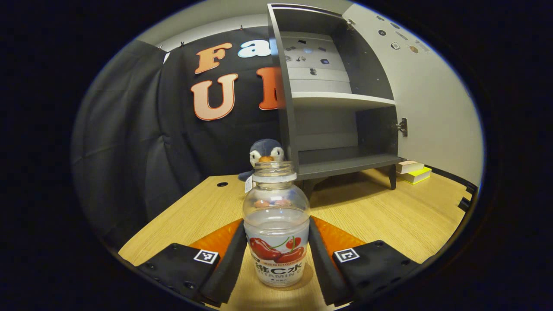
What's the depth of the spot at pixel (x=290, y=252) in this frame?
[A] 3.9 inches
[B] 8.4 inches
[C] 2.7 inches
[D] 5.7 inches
A
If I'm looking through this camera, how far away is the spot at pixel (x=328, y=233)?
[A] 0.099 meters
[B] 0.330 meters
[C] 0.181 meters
A
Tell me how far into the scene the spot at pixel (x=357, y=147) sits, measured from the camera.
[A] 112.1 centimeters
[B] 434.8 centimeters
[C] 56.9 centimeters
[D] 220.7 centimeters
C
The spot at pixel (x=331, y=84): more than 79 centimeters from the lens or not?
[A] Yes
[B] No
B
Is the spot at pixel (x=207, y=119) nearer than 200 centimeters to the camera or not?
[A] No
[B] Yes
B
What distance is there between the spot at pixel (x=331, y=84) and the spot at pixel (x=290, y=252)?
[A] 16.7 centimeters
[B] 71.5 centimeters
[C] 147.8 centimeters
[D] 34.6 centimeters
B
